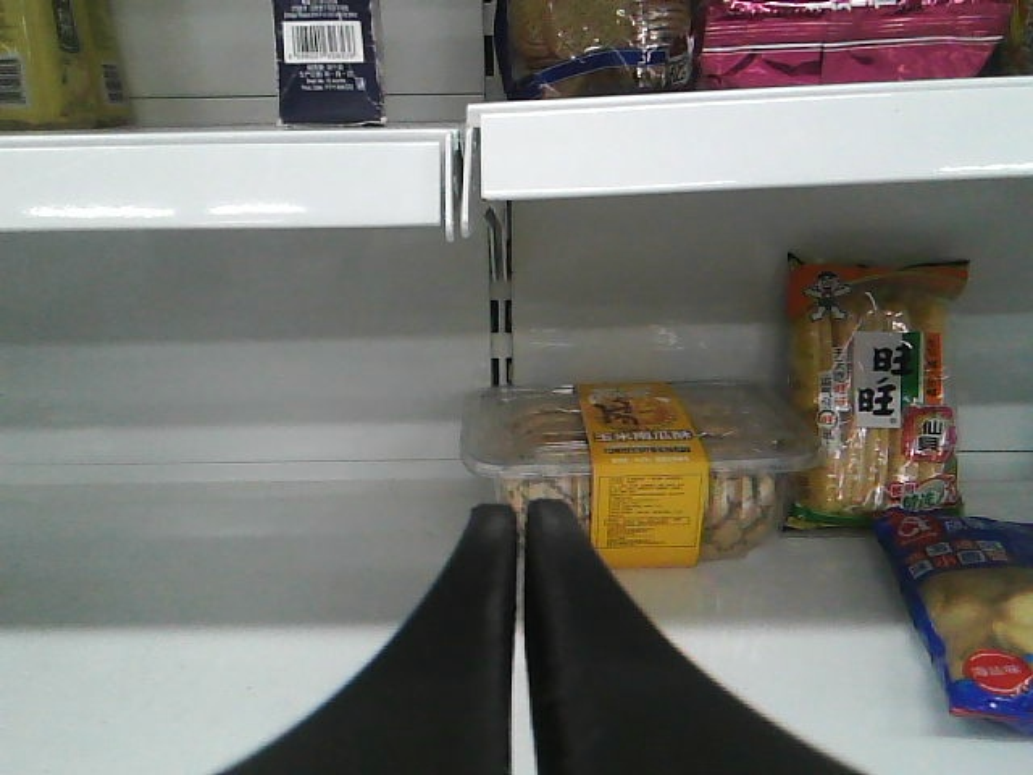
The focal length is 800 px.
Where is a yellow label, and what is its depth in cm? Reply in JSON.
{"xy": [651, 467], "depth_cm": 50.4}
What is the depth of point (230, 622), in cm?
51.0
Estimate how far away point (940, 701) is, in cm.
42.5
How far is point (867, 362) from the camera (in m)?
0.58
